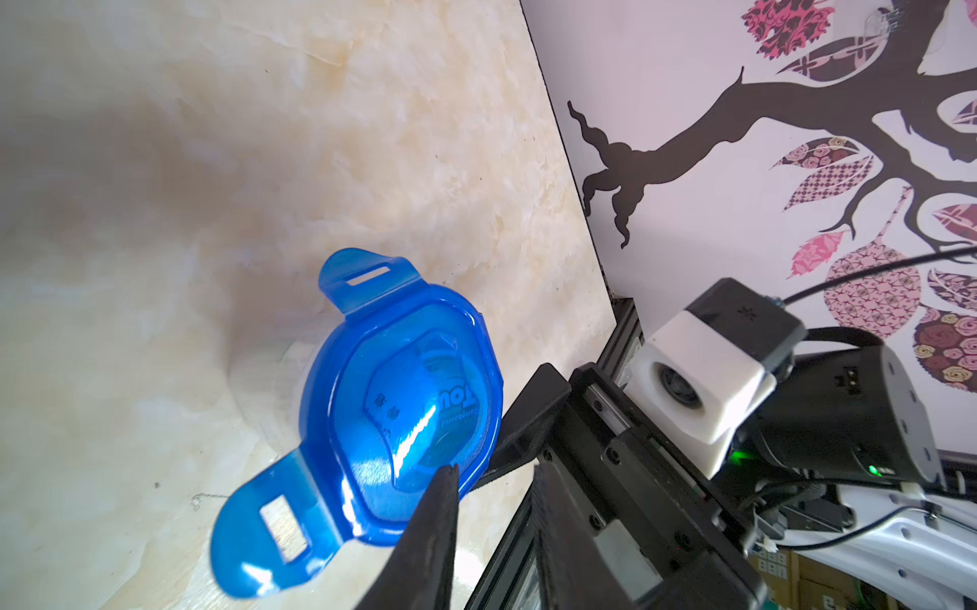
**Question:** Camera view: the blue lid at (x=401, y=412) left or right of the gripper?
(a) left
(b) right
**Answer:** a

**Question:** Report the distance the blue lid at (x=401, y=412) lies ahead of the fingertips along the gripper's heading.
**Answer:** 2.7 cm

